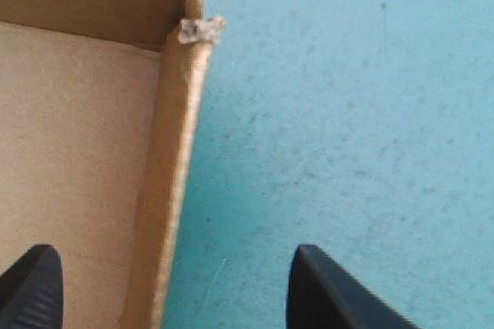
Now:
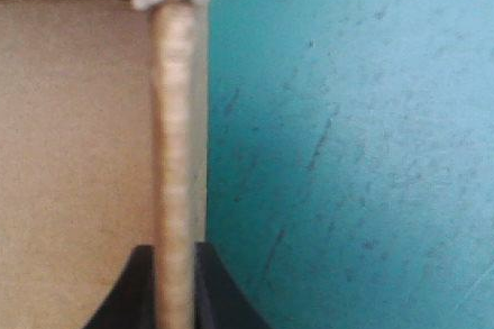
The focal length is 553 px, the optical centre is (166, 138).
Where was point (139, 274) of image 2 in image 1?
on the gripper
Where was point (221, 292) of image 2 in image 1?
on the gripper
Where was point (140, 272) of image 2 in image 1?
on the gripper
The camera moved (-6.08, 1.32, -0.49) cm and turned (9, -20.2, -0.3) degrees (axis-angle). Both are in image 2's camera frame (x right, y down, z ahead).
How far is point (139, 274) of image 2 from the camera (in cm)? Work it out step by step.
Match in image 1: it moves with the camera, so can't triangulate
Depth by eye ≈ 10.3 cm
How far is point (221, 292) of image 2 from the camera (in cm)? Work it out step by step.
Match in image 1: it moves with the camera, so can't triangulate
Depth by eye ≈ 9.6 cm
